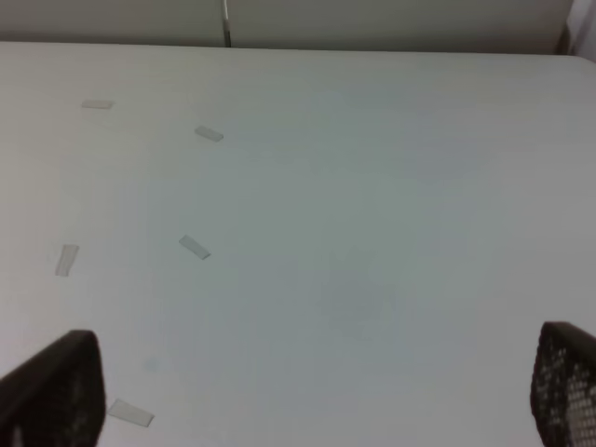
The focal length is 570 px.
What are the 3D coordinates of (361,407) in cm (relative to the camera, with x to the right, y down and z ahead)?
(4.1, 12.4, 38.4)

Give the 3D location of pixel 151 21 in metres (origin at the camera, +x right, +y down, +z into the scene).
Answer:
(-0.174, -0.237, 0.670)

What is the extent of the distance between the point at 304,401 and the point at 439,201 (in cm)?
22.3

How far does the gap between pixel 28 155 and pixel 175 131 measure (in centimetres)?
13.7

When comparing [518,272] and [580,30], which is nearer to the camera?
[518,272]

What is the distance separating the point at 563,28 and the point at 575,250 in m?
0.347

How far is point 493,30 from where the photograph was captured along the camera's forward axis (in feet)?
2.222

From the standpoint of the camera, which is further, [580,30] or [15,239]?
[580,30]

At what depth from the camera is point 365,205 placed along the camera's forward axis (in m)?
0.505

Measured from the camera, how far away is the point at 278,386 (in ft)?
1.293

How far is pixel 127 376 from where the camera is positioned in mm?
400

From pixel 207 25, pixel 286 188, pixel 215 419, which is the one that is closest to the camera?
pixel 215 419

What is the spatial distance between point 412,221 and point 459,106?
0.176 meters

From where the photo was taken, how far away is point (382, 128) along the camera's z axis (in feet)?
1.884

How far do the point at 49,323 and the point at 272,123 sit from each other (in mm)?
282

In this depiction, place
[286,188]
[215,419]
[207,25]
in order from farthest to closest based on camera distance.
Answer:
1. [207,25]
2. [286,188]
3. [215,419]

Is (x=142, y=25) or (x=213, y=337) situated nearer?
(x=213, y=337)

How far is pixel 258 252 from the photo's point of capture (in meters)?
0.468

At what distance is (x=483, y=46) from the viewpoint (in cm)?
69.3

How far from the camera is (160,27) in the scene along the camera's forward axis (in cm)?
67.4

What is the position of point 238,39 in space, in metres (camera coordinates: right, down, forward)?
(-0.073, -0.221, 0.683)

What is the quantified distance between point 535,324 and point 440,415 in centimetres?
10.8

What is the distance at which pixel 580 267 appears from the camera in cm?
46.2
